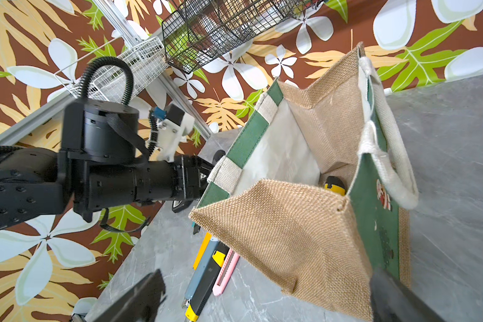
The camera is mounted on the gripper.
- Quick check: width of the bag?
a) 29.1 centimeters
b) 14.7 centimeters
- a
